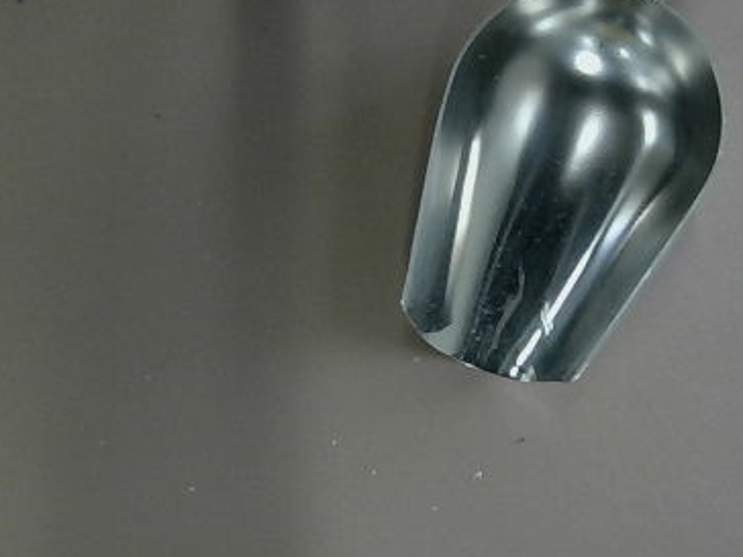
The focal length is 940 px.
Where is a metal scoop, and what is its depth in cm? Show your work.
Pixel: (578, 131)
Edge pixels: (490, 19), (716, 84)
Apparent size = √((716 − 490)² + (84 − 19)²) = 235 px
True size ≈ 8.1 cm
Depth = focal length × true size ÷ apparent size = 940 × 8.1 ÷ 235 = 32.4 cm
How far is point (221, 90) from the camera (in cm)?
35.2
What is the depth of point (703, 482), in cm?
36.6
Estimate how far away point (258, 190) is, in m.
0.35
